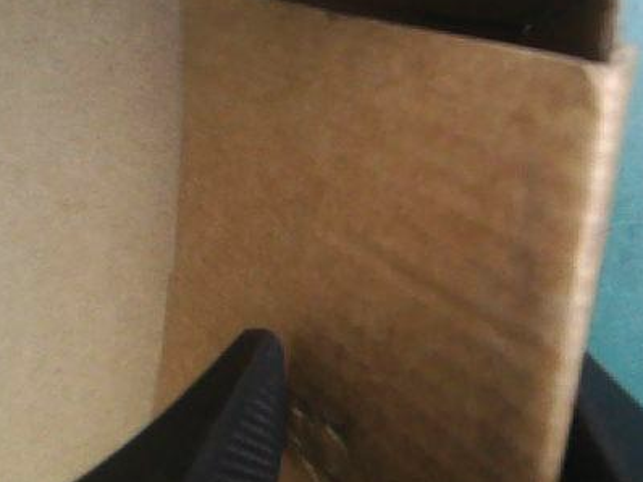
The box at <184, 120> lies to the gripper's left.
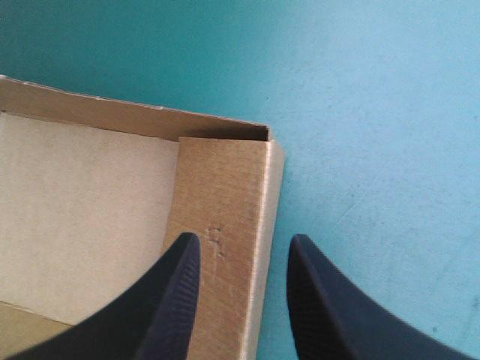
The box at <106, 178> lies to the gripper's left.
